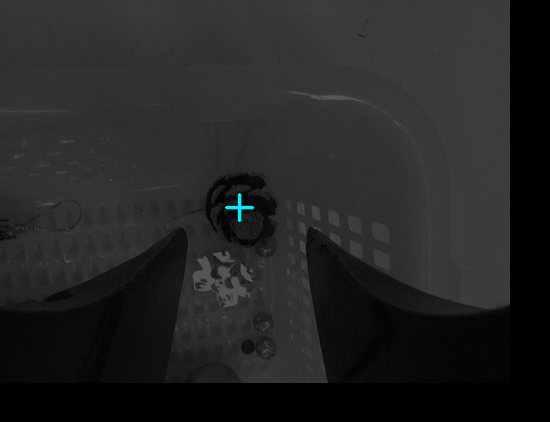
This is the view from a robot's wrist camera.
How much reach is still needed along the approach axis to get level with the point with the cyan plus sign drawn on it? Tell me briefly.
1.3 cm in the pointing direction.
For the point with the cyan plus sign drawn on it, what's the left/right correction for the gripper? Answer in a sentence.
0.4 cm to the left to line up with the point with the cyan plus sign drawn on it.
